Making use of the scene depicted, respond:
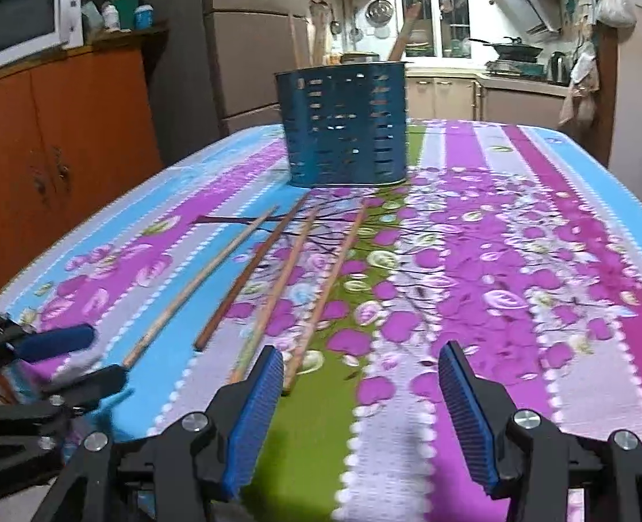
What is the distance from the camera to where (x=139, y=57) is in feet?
2.94

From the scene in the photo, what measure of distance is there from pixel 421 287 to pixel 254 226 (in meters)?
0.18

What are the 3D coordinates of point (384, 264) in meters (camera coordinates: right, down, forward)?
(0.047, 0.002, 0.259)

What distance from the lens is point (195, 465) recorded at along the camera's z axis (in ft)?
0.21

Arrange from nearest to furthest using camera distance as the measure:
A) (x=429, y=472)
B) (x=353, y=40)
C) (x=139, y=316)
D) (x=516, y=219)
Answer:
1. (x=429, y=472)
2. (x=139, y=316)
3. (x=516, y=219)
4. (x=353, y=40)

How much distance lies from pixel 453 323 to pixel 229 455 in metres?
0.16

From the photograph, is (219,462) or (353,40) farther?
(353,40)

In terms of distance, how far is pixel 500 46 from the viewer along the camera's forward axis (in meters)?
1.79

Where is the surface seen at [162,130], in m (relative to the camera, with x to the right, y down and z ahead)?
(-0.583, -0.468, 1.123)

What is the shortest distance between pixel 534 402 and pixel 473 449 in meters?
0.09

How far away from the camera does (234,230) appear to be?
344mm

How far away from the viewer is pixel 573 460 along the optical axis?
5.7 cm

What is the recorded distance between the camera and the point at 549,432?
6.2cm

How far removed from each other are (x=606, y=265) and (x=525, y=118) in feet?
5.24

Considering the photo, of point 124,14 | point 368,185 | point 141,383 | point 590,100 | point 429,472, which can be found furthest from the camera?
point 590,100

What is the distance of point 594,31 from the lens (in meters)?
0.90

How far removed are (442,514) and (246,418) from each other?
8.9 cm

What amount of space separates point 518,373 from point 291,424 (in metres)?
0.12

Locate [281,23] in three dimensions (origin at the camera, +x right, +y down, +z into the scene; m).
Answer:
(-0.174, -0.885, 1.103)

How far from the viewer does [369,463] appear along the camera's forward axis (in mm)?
132

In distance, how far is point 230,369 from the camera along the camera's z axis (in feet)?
0.62

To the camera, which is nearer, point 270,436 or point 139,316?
point 270,436

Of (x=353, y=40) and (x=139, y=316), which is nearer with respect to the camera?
(x=139, y=316)
